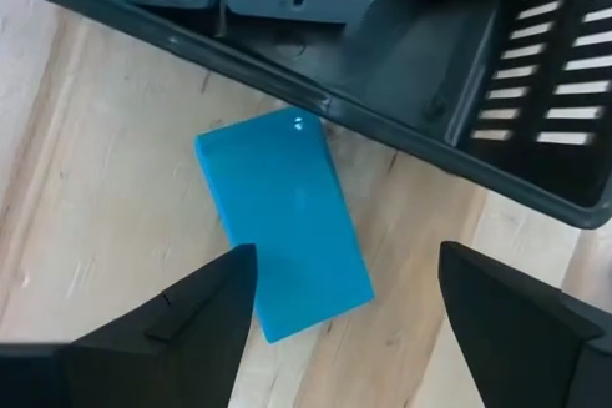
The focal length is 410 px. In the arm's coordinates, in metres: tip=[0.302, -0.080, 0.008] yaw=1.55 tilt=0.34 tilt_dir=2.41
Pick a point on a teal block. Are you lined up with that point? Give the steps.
Teal block: pixel (284, 233)
Spot straight below the gripper: (342, 250)
Error right in the image ≈ -0.017 m
Error up in the image ≈ 0.006 m
Image right, in the arm's axes = (cos(yaw), sin(yaw)) = (cos(1.55), sin(1.55)) = (0.021, 1.000)
Image up, in the arm's axes = (-sin(yaw), cos(yaw)) = (-1.000, 0.021)
Move = error right * image right + error up * image up = -0.017 * (0.021, 1.000) + 0.006 * (-1.000, 0.021) = (-0.006, -0.017) m
New position = tip + move = (0.302, -0.080) + (-0.006, -0.017) = (0.296, -0.097) m
Distance to move = sqrt((-0.006)^2 + (-0.017)^2) = 0.018 m
Lined up (within 0.02 m)? 0.018 < 0.02, so yes
